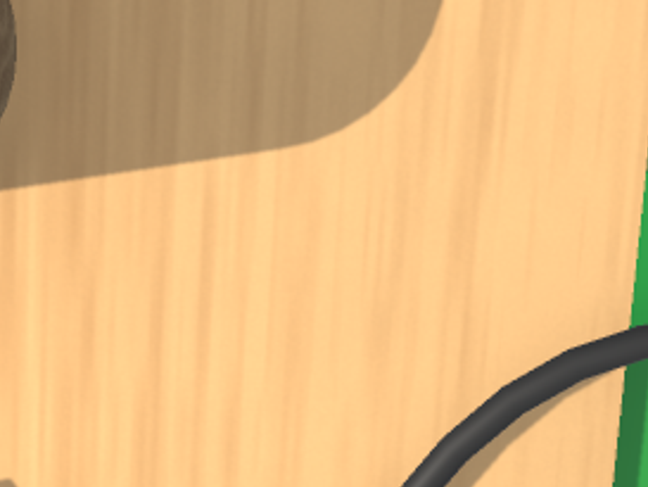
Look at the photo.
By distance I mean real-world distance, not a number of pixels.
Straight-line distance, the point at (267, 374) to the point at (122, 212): 3.3 cm.
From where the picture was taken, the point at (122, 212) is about 27.4 cm away.
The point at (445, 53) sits 26.8 cm from the camera.
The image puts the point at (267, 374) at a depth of 28.1 cm.
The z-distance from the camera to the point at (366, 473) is 28.5 cm.
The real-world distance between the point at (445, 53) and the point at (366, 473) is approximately 6.6 cm.
